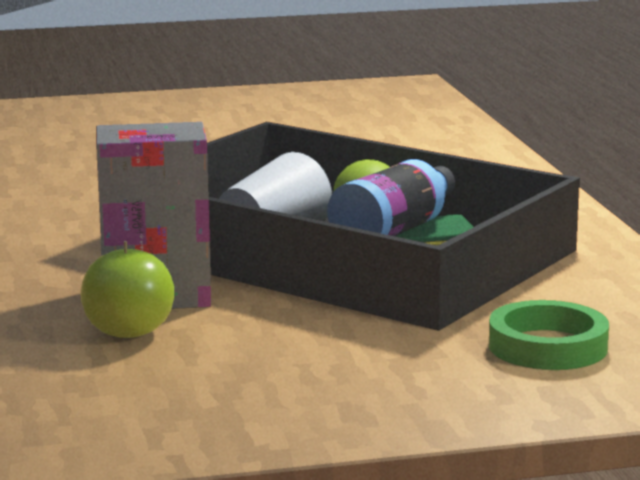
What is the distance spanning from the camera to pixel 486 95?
5.066 metres

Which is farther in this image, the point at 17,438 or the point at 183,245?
the point at 183,245

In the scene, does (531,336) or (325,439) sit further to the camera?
(531,336)

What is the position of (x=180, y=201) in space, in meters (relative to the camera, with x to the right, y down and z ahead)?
(-0.123, -0.034, 1.542)

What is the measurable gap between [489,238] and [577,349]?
0.171 meters

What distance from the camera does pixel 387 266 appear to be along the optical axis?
1534 mm

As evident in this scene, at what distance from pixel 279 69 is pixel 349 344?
12.957 feet

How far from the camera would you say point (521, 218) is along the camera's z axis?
5.283 ft

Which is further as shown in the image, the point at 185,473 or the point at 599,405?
the point at 599,405

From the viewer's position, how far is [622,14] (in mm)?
6170

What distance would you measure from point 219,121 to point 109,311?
75.6 cm

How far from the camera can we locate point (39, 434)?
1324mm

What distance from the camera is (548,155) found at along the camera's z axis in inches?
175.85

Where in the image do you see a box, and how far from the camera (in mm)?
(158, 200), 1539 mm

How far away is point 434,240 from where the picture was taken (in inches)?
65.12

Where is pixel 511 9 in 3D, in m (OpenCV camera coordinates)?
(0.687, -0.827, 6.264)

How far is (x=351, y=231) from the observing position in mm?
1546

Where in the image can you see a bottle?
(392, 198)

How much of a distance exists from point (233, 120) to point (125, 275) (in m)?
0.753
